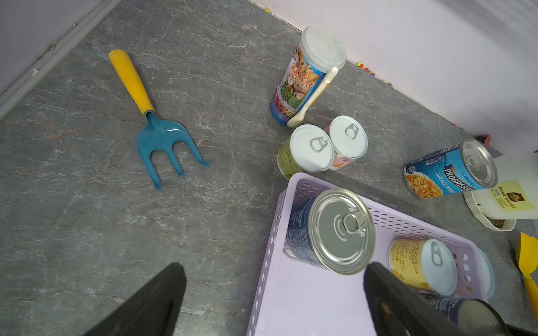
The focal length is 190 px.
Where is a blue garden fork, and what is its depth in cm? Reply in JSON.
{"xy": [161, 133], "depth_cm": 27.8}
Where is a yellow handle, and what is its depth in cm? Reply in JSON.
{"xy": [120, 60], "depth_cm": 27.8}
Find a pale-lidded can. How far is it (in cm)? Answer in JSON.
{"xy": [329, 240], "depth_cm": 19.6}
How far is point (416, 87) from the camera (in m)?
0.51
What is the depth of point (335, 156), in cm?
31.5
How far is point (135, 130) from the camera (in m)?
0.28
